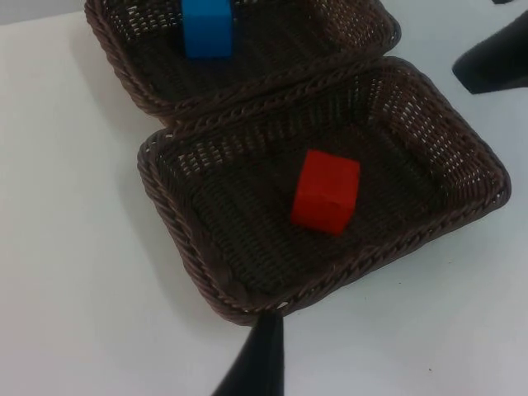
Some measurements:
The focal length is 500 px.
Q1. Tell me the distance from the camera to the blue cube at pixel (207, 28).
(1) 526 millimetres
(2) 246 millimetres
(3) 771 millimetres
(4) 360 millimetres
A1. (1)

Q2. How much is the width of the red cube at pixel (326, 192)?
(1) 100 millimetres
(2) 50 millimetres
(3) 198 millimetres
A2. (2)

